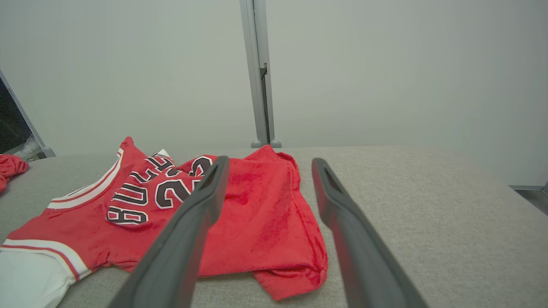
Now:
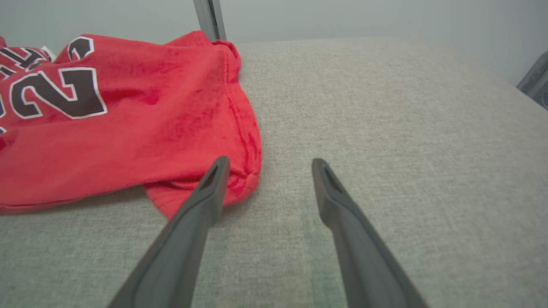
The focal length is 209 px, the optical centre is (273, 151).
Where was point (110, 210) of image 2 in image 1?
[228, 284]
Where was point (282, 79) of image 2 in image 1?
hidden
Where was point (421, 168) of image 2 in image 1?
[437, 273]
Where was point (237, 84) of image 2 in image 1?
[299, 191]
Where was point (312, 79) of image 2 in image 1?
[353, 190]
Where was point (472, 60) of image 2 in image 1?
[481, 175]
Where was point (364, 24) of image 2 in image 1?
[388, 125]
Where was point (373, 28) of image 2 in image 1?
[396, 128]
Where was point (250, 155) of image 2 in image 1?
[318, 254]
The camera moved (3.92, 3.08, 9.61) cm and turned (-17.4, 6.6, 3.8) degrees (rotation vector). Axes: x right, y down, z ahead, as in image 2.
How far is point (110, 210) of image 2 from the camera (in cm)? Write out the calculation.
Same point in image 1: (228, 284)
Lens distortion: small
Without the rotation = (228, 284) rotated by (17.4, -6.6, -3.8) degrees = (216, 213)
Shift in x = 216 - 110 = 106 px
Pixels from centre = 216 - 273 = -57 px
Depth = (focal length * move right - pixels from centre * move ahead) / shift = (209 * 3.92 - (-57) * 9.61) / 106 = (819.28 - (-547.77)) / 106 = 1367.05 / 106 = 12.9 cm
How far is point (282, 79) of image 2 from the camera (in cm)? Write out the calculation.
Same point in image 1: hidden, so can't triangulate
Depth ≈ 21.9 cm
